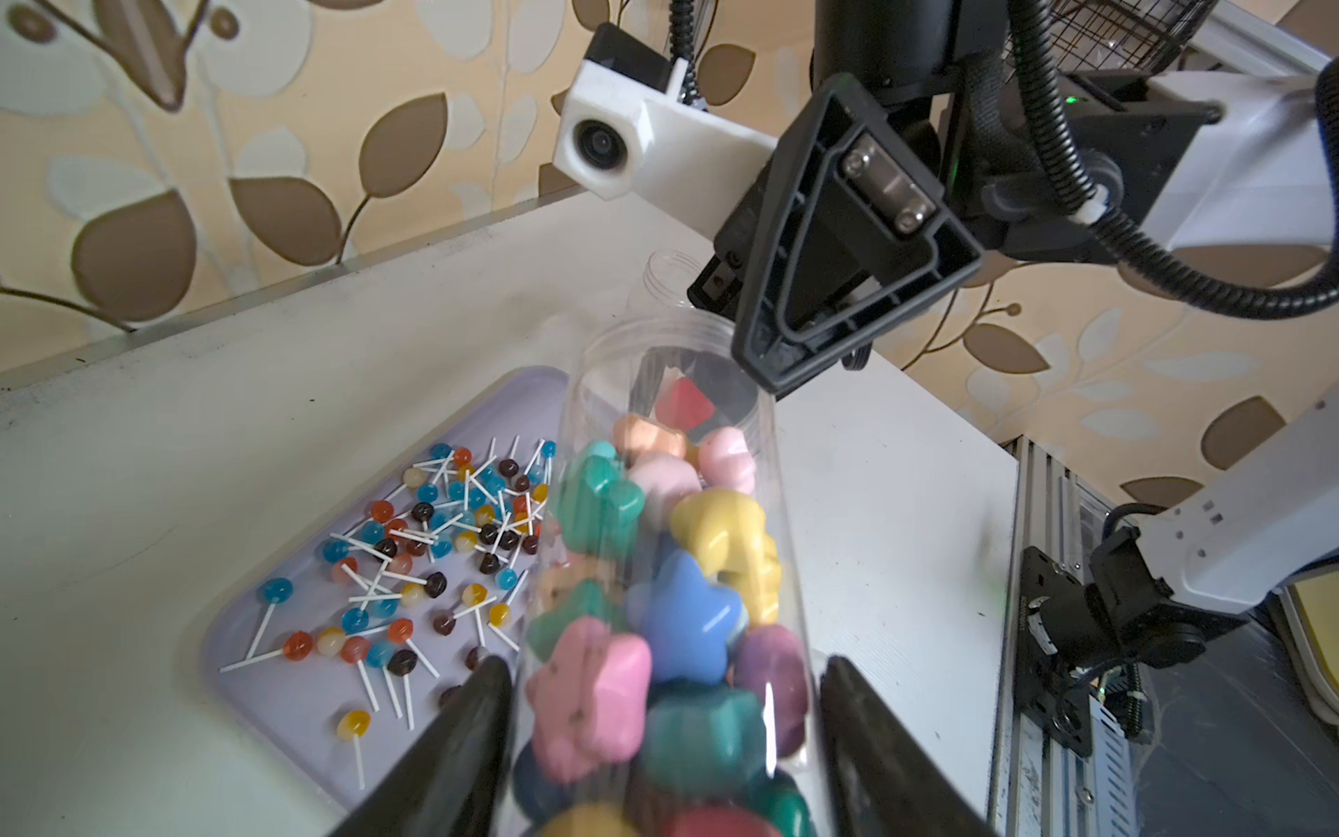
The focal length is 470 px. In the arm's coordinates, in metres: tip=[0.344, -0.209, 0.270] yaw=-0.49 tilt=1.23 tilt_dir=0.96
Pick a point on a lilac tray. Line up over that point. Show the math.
Lilac tray: pixel (290, 699)
Spot straight below the gripper: (668, 681)
Error right in the picture ≈ -0.145 m
Error up in the picture ≈ 0.042 m (measured parallel to the ground, though from here the point appears below the landing spot)
Picture right, in the arm's axes = (cos(yaw), sin(yaw)) = (cos(-0.49), sin(-0.49)) = (0.882, -0.471)
Picture up, in the arm's axes = (-sin(yaw), cos(yaw)) = (0.471, 0.882)
Move = error right * picture right + error up * picture up = -0.145 * (0.882, -0.471) + 0.042 * (0.471, 0.882) = (-0.108, 0.105) m
Goal = tip + move = (0.344, -0.209) + (-0.108, 0.105) = (0.236, -0.104) m
Distance to move = sqrt((-0.108)^2 + 0.105^2) = 0.151 m
Lined up before the move (within 0.02 m)? 0.151 >= 0.02, so no
